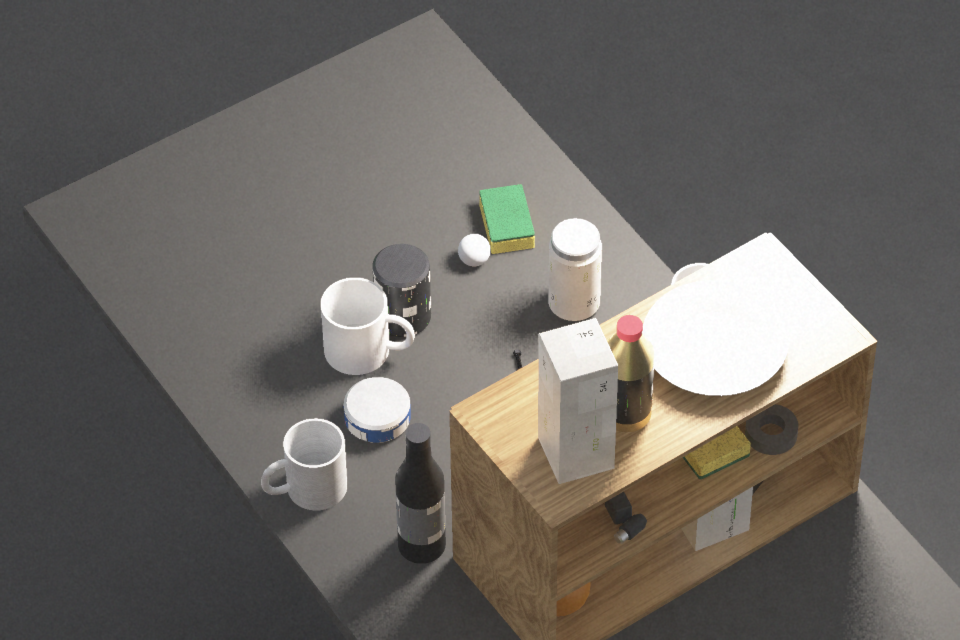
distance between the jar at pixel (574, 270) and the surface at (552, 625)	2 feet
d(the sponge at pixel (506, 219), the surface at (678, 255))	3 feet
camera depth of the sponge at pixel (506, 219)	15 feet
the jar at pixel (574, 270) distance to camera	15 feet
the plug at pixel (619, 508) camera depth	14 feet
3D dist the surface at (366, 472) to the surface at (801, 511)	2 feet
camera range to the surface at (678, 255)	18 feet
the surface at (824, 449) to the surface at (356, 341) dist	2 feet
